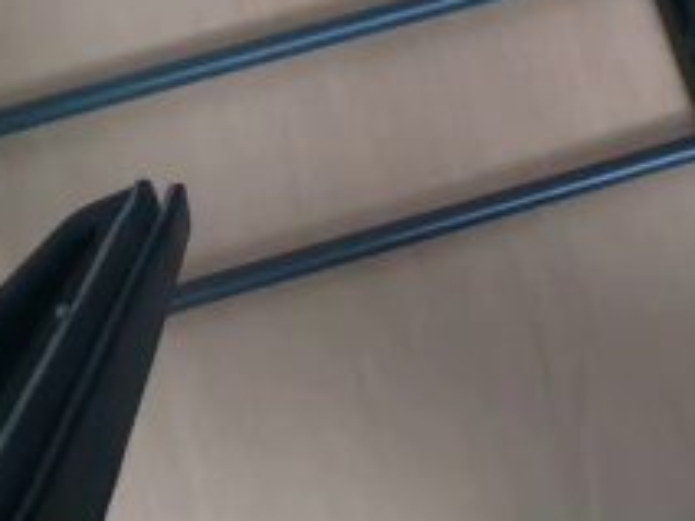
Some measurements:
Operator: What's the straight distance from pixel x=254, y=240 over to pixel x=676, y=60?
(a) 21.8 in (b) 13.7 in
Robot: b
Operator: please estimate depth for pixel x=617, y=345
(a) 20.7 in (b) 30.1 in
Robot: b
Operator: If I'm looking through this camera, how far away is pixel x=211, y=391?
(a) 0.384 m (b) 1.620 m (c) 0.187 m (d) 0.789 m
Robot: d
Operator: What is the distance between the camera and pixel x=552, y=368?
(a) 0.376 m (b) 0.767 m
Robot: b
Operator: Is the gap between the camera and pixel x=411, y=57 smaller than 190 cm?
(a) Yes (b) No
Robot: a
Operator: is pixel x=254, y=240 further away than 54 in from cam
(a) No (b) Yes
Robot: a
